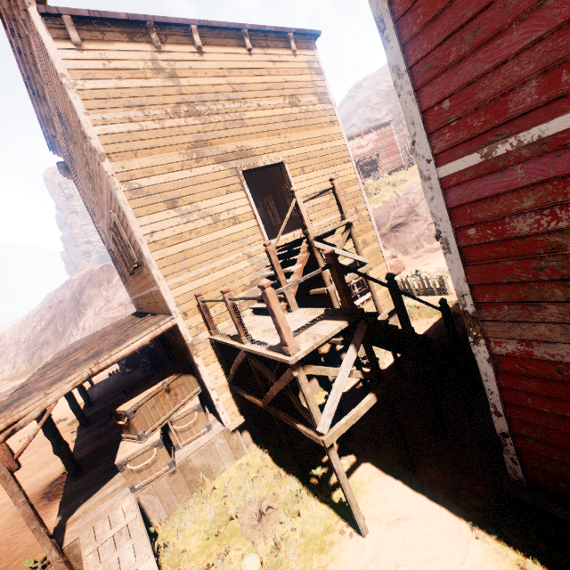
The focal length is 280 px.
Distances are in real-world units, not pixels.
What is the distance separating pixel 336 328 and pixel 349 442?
3820 mm

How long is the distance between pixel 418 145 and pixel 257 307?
5203mm

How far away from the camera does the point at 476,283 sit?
3.07 meters

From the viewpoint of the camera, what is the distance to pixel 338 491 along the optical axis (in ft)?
18.4

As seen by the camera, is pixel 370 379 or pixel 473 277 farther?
pixel 370 379

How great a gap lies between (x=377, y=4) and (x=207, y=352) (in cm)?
701

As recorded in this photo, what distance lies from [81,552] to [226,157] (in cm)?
940

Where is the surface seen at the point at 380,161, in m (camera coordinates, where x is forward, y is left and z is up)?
(38.19, -12.83, 16.53)

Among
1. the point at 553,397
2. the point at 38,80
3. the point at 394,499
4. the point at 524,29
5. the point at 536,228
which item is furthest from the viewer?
the point at 38,80

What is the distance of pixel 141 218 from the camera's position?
22.1ft

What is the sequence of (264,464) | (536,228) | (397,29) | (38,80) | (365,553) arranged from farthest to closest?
(38,80)
(264,464)
(365,553)
(397,29)
(536,228)

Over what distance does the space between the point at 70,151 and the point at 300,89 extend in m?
8.52

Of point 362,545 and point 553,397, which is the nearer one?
point 553,397

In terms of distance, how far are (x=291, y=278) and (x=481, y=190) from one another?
4.41 metres

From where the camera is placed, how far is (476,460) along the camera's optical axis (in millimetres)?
5188

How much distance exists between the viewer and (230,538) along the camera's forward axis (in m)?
5.54

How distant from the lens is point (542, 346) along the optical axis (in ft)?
9.27

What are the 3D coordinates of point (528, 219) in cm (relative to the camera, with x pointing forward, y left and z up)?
(252, -215, 58)

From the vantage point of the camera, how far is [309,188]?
9.48m

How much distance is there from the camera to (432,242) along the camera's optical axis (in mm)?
22688

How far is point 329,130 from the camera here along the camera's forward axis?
10117mm

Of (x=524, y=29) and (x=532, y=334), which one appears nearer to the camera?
(x=524, y=29)

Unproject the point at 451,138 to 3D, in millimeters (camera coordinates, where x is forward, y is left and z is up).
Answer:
(2723, -1595, 1400)
